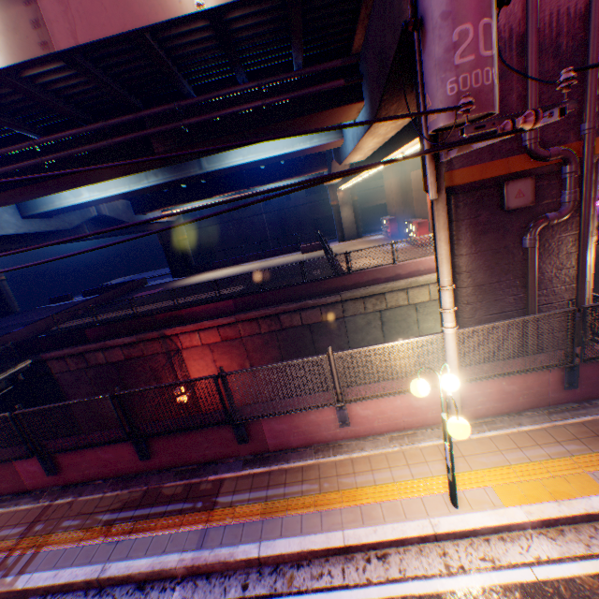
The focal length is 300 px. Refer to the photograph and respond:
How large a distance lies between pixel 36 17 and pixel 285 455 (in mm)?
10765

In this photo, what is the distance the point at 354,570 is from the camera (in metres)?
4.45

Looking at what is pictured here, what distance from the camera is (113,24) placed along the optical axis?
635 cm

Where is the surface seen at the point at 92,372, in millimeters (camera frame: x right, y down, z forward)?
(-12719, 4508, 18375)

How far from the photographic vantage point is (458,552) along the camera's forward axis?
4.39 m

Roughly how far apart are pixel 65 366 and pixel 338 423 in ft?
63.0

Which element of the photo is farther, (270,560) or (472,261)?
(472,261)

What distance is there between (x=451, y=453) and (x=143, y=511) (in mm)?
5942

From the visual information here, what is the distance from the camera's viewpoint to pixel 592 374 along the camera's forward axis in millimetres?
6047

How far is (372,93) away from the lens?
8594mm

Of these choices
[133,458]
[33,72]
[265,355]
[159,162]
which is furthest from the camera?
[265,355]

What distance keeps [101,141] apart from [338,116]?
8182 millimetres

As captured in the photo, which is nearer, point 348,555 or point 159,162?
point 348,555

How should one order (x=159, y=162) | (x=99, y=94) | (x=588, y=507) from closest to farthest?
(x=588, y=507) → (x=99, y=94) → (x=159, y=162)

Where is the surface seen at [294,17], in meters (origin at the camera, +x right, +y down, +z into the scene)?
(-0.12, -6.63, 7.04)

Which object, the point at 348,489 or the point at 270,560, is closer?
the point at 270,560

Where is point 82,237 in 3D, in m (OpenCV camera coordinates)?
(-2.44, -0.70, 3.38)

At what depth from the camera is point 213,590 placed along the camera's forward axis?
461 centimetres

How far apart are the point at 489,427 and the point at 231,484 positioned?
5.42 m

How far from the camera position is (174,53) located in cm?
784

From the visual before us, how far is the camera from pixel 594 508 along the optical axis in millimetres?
4371

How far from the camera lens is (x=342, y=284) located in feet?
54.6

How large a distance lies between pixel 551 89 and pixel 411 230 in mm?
19512
